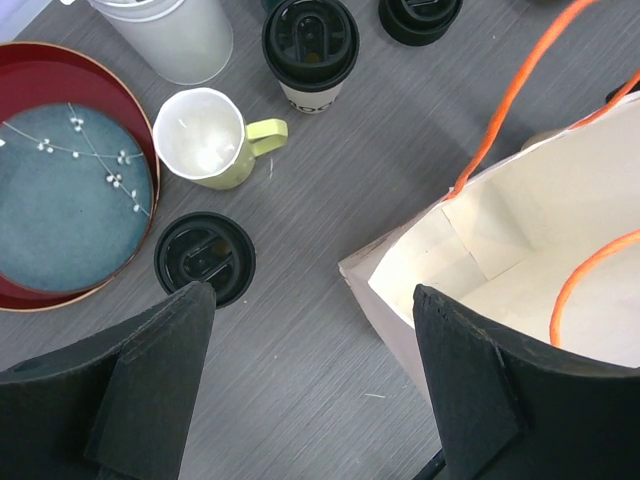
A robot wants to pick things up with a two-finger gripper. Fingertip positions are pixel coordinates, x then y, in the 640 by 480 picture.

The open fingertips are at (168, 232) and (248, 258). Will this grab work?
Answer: No

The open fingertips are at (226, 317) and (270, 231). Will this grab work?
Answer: No

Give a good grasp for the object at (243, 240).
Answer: [[184, 296], [226, 209]]

